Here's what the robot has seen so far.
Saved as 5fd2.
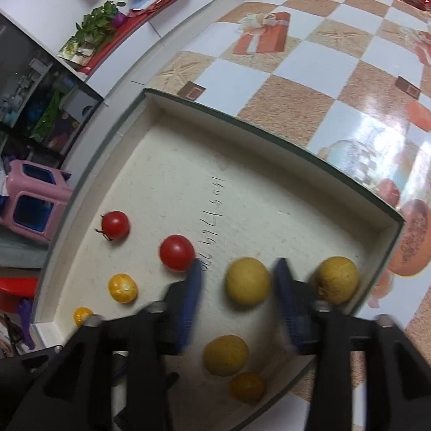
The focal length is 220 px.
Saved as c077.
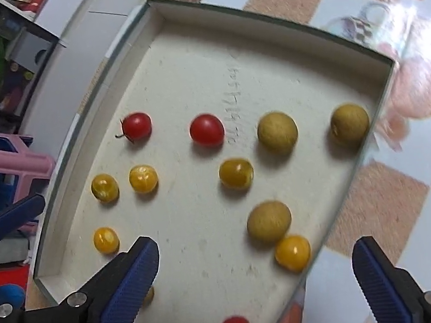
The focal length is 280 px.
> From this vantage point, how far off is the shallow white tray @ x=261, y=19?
179 mm
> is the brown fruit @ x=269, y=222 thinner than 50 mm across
Yes
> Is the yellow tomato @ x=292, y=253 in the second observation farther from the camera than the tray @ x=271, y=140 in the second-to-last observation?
Yes
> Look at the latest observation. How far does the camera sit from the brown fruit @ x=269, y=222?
163 mm
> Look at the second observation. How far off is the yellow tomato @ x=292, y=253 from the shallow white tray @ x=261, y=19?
157 mm
